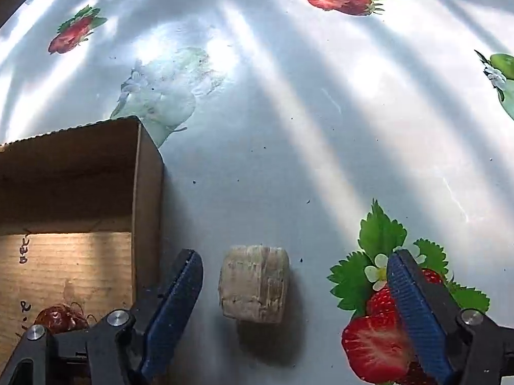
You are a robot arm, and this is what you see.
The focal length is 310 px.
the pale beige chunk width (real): 2.7 cm
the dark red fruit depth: 9.5 cm
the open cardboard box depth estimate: 14.6 cm
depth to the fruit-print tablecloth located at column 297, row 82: 18.9 cm
